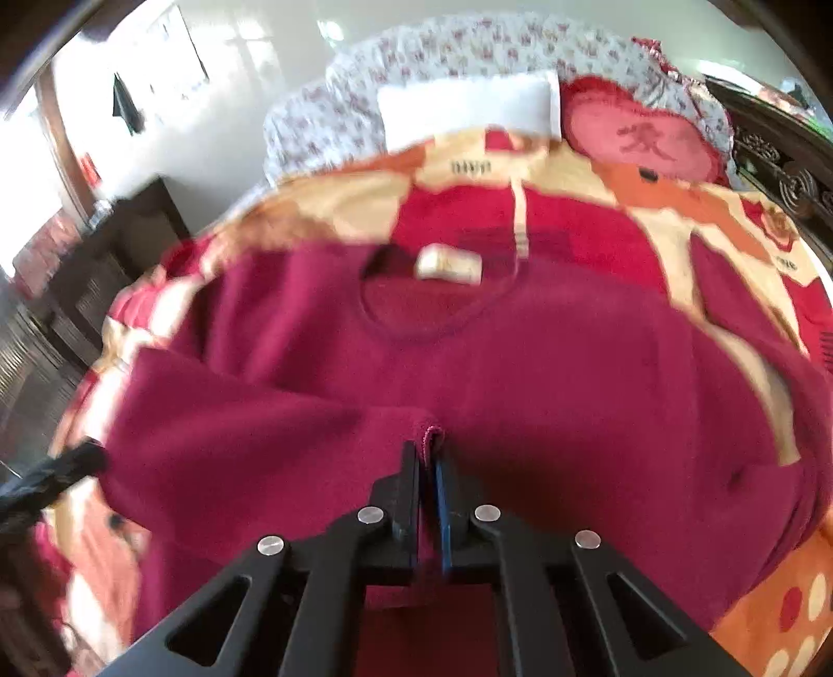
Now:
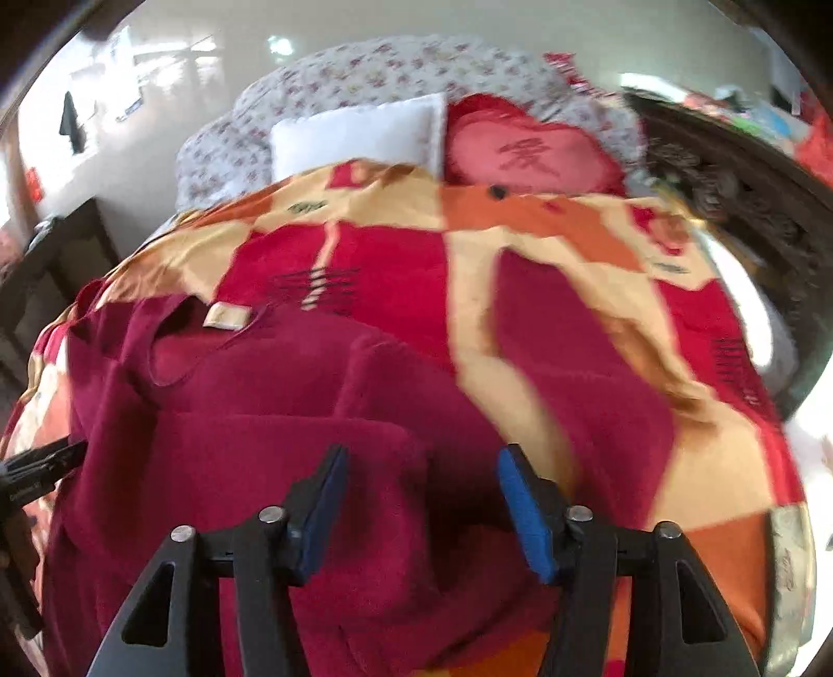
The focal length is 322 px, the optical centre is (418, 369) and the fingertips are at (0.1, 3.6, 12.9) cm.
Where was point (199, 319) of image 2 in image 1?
[402, 269]
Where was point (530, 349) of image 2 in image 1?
[747, 326]
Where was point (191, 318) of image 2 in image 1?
[388, 268]
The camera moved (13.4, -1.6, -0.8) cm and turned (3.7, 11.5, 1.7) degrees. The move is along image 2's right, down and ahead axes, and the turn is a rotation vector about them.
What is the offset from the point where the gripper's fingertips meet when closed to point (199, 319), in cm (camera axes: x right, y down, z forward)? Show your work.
In image 1: (402, 269)
Lens distortion: too large to triangulate
Estimated depth: about 23.1 cm
Right of the camera: about -19.2 cm
Down from the camera: about -4.4 cm
From the fingertips = (right, down, depth) - fingertips = (-19.2, -4.4, 23.1) - (0.1, 3.6, 12.9) = (-19.3, -8.0, 10.2) cm
Would closing now pinch that exact spot? no
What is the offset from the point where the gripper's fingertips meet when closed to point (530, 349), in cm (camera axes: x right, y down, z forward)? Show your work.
In image 1: (747, 326)
Lens distortion: too large to triangulate
Estimated depth: about 20.2 cm
Right of the camera: about 7.3 cm
Down from the camera: about -1.3 cm
From the fingertips = (right, down, depth) - fingertips = (7.3, -1.3, 20.2) - (0.1, 3.6, 12.9) = (7.2, -4.9, 7.3) cm
Would closing now pinch that exact spot? no
